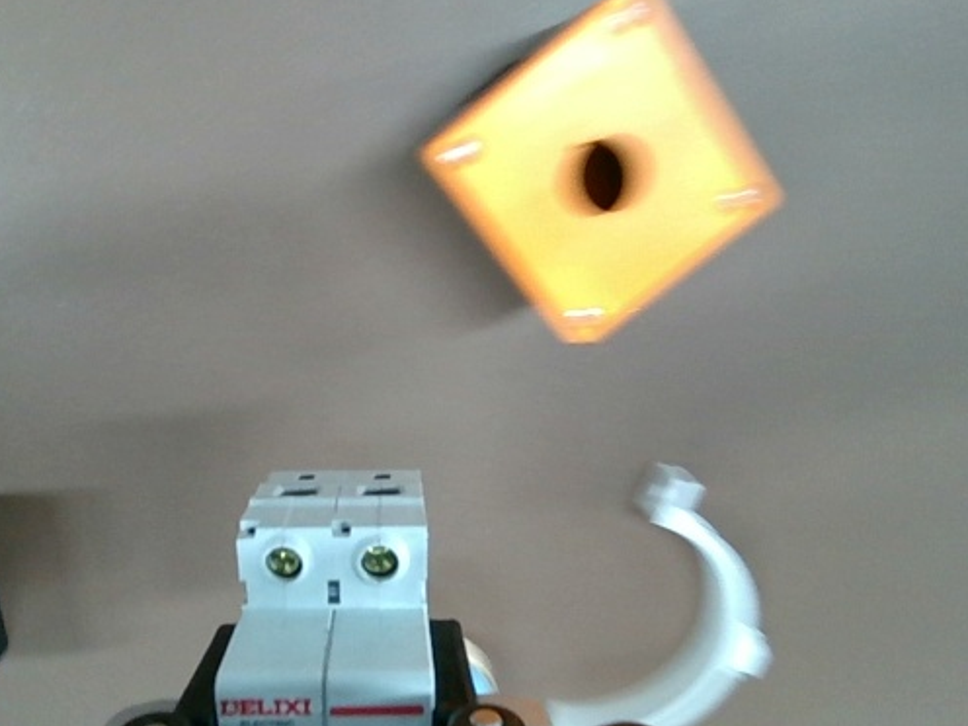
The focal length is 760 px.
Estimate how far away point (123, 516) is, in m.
0.319
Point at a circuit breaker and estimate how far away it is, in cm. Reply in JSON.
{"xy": [334, 639], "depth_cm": 13.3}
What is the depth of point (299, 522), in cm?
14.3
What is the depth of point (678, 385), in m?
0.312
